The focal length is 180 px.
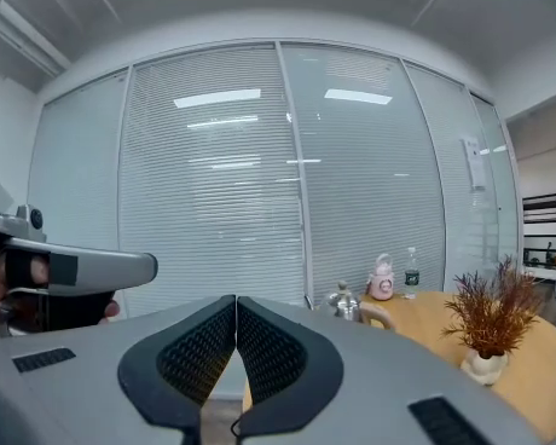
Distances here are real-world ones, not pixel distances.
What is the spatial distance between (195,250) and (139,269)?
0.86 meters

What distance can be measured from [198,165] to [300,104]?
2.321 ft

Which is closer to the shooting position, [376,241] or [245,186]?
[245,186]

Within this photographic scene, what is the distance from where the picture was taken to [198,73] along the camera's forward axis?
34.66 inches

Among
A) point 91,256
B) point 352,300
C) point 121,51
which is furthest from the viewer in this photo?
point 121,51

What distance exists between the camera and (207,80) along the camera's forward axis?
891mm

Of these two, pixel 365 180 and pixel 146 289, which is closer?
pixel 146 289

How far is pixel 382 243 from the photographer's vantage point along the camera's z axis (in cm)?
106.5

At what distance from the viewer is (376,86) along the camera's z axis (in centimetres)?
108.4

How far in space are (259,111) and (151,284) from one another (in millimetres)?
1176

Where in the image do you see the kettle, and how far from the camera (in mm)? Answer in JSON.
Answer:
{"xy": [345, 304], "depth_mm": 453}

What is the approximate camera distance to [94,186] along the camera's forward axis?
0.77 m

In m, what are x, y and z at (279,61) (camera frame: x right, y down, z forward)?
(0.064, -1.051, 0.959)

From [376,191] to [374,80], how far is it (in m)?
0.84

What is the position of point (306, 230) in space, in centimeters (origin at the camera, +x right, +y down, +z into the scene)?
(15.0, 4.2, 98.0)

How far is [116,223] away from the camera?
79.5 centimetres

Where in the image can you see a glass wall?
(236,185)

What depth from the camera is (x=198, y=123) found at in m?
0.89

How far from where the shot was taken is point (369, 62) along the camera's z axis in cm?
108.8
